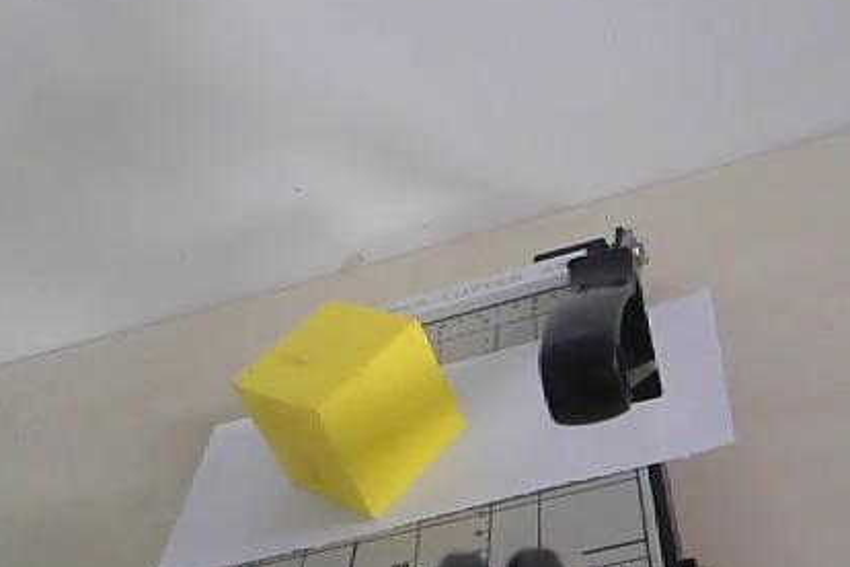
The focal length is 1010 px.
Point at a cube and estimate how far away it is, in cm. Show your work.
Position in the image: (352, 405)
Edges: (298, 329), (416, 476)
Size in pixels = √((416 − 298)² + (476 − 329)²) = 189 px
True size ≈ 8.1 cm
Distance = focal length × true size ÷ size in pixels = 1010 × 8.1 ÷ 189 = 43.3 cm
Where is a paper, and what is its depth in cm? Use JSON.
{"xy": [243, 514], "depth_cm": 44.6}
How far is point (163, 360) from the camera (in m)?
0.678
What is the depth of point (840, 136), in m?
0.616
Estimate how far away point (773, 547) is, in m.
0.386
